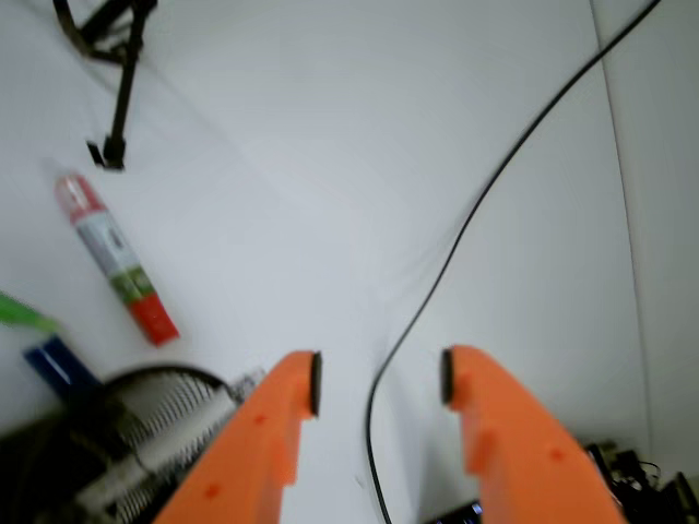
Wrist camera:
Is it the surface at (255, 146) or the surface at (222, 408) that's closer to the camera?
the surface at (222, 408)
what is distance of the surface at (404, 378) to the camera
Roughly is fine.
approx. 61 centimetres
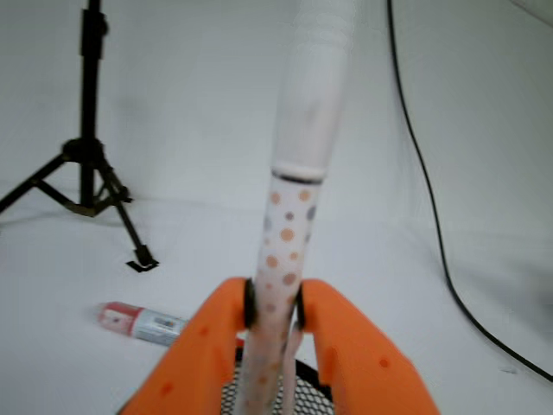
Is it the surface at (486, 369) or the surface at (181, 35) that's closer to the camera?
the surface at (486, 369)
what is distance of the surface at (397, 320) to the camera
Roughly is fine.
approx. 33 centimetres
